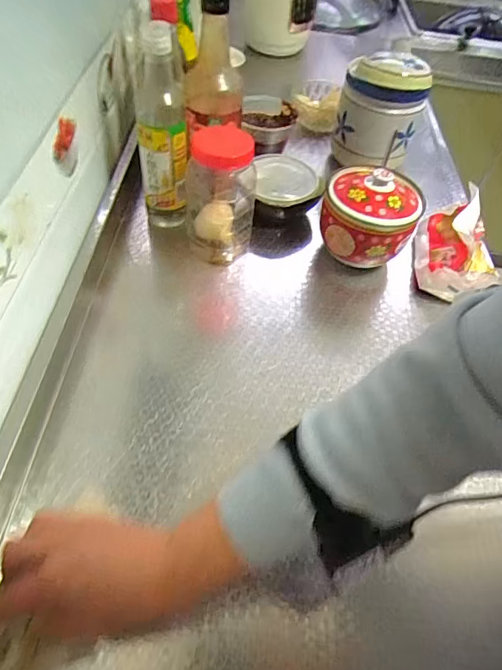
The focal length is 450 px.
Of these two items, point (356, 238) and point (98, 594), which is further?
point (356, 238)

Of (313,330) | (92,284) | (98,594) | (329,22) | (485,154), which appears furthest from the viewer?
(485,154)

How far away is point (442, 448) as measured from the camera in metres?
0.265

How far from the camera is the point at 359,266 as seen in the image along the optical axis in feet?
2.003

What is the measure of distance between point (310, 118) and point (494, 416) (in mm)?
690

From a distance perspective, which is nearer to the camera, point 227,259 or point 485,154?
point 227,259

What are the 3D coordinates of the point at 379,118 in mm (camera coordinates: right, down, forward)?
(192, -322, 675)

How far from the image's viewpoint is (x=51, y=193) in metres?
0.457

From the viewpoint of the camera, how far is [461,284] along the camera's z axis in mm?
566

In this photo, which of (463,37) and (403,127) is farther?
(463,37)

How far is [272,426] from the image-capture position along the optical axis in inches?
18.44

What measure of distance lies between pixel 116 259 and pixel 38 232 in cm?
23.9

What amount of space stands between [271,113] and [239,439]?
580 millimetres

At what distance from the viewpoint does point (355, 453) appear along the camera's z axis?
0.270 meters

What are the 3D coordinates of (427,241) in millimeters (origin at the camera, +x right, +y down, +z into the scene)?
(253, -134, 647)

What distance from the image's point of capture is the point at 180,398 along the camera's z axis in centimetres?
47.9

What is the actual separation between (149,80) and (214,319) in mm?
283

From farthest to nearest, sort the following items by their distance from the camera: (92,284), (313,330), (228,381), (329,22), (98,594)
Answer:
(329,22) > (92,284) > (313,330) > (228,381) > (98,594)

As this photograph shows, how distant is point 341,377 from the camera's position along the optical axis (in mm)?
514

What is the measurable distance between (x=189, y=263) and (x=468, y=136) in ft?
3.838

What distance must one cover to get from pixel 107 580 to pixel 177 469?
0.436 feet

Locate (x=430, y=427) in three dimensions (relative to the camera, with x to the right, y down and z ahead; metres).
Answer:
(0.104, 0.053, 0.261)

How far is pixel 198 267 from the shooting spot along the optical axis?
0.602 metres
